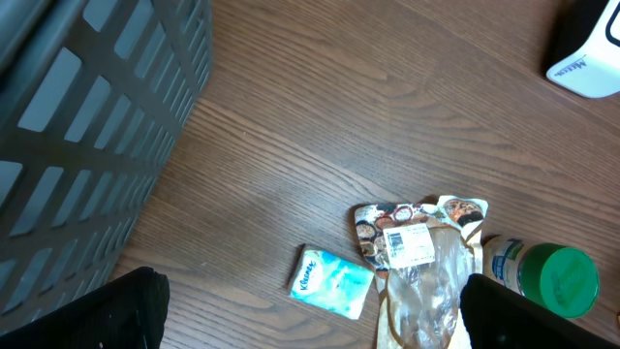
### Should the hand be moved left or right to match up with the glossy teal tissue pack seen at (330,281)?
right

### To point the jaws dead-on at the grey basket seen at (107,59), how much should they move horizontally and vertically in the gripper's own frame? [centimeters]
left 8.0 cm; up 5.9 cm

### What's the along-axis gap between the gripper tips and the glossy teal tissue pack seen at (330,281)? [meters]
0.161 m

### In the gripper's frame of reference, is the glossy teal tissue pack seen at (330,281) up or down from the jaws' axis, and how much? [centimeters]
down 15.8 cm

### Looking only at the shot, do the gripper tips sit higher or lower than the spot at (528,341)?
higher

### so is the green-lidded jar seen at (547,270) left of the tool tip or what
no

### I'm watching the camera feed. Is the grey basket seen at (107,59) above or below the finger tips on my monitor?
above

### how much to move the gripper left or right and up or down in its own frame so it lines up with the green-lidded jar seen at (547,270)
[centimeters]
right 22.0 cm; down 13.4 cm

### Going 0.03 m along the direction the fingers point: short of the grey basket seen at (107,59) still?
yes

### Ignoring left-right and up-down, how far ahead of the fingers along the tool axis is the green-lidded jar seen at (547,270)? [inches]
5.9 in

